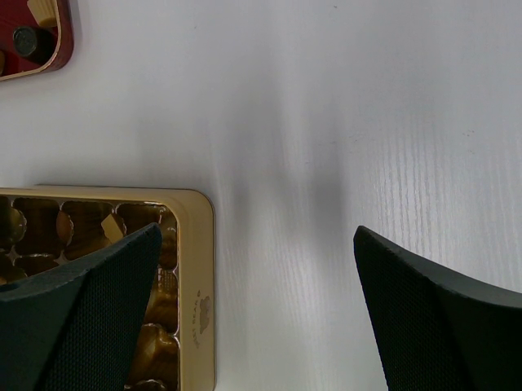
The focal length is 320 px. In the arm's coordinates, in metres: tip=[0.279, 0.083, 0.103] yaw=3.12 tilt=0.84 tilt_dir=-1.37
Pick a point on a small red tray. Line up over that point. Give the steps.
Small red tray: pixel (15, 14)
Spot straight below the gripper: (286, 212)
Error right in the picture ≈ -0.228 m
Error up in the picture ≈ 0.159 m
Picture right, in the arm's axes = (cos(yaw), sin(yaw)) = (cos(3.12), sin(3.12)) = (-1.000, 0.022)
Picture up, in the arm's axes = (-sin(yaw), cos(yaw)) = (-0.022, -1.000)
Move = error right × picture right + error up × picture up = -0.228 × (-1.000, 0.022) + 0.159 × (-0.022, -1.000) = (0.225, -0.164) m
New position = tip + move = (0.279, 0.083) + (0.225, -0.164) = (0.504, -0.081) m
Distance to move = √(0.225² + (-0.164)²) = 0.278 m
Already lined up (within 0.02 m)? 0.278 ≥ 0.02, so no
